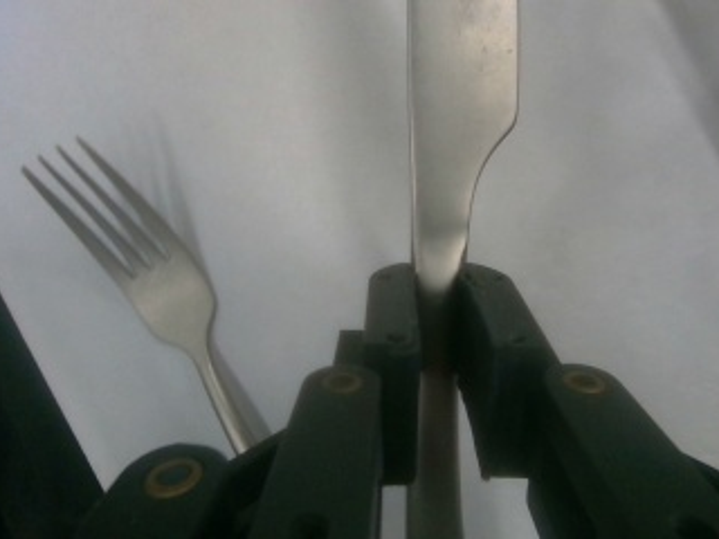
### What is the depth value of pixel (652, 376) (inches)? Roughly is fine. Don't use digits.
six inches

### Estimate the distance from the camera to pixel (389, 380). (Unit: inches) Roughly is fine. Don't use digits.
three inches

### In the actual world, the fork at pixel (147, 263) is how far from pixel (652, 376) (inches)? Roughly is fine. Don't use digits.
six inches

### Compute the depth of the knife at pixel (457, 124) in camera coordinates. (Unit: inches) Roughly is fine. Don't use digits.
three inches

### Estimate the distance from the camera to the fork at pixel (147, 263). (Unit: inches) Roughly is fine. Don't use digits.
six inches

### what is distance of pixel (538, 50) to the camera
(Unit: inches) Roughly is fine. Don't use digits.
six inches

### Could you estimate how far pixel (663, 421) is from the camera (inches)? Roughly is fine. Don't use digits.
six inches

